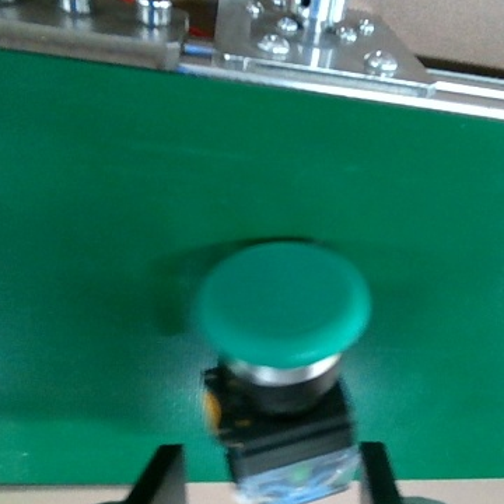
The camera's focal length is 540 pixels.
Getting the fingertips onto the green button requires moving 0 cm to the right, 6 cm up and 3 cm back.
